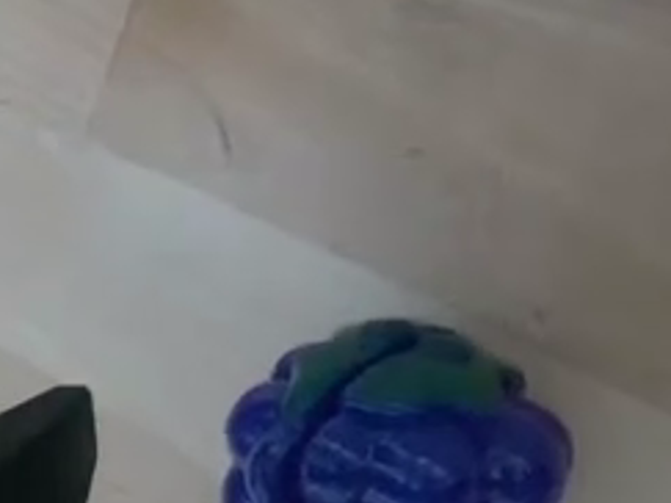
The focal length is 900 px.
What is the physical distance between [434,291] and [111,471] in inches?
2.66

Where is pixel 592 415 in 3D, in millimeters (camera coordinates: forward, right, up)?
(134, 39, -25)

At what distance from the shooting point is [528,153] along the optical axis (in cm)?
13.7

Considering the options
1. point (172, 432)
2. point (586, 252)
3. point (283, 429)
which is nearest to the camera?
point (283, 429)

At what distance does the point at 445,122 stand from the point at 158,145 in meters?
0.05

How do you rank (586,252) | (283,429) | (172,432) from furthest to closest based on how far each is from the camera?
(172,432), (586,252), (283,429)

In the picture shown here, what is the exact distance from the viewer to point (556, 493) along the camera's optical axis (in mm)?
113

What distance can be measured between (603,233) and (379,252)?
35 mm

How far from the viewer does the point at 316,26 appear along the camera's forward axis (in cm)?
14.8

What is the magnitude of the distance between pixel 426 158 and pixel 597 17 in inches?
1.29

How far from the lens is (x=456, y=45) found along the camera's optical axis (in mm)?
140

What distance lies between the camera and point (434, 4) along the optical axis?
0.14 metres

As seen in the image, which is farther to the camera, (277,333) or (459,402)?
(277,333)

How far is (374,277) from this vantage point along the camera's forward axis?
14.5 cm

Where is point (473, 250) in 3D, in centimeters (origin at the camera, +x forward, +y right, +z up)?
(13.9, 2.1, 0.0)

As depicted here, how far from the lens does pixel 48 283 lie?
164 millimetres

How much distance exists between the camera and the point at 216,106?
15.3cm

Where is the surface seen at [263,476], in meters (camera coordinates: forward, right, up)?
(0.107, -0.009, -0.027)

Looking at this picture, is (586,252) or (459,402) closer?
(459,402)

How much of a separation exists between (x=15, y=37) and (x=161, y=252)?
50mm

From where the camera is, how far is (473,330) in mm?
139

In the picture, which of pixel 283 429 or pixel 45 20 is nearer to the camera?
pixel 283 429

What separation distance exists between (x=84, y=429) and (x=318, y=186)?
6.0cm
